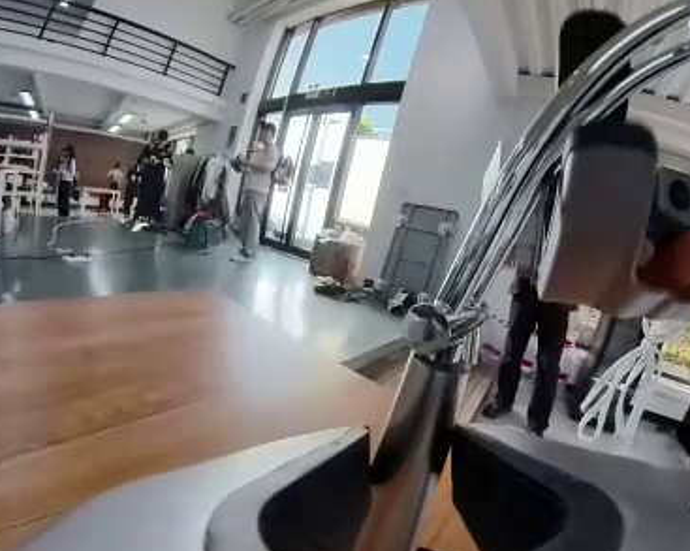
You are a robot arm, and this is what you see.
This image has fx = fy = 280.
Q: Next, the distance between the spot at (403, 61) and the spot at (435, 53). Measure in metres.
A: 0.840 m
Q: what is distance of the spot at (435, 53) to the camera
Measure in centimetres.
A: 295.6 cm
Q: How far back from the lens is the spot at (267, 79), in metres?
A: 5.467 m
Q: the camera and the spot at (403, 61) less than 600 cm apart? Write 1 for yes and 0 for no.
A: 1
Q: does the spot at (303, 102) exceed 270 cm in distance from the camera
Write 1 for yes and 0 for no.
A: 1
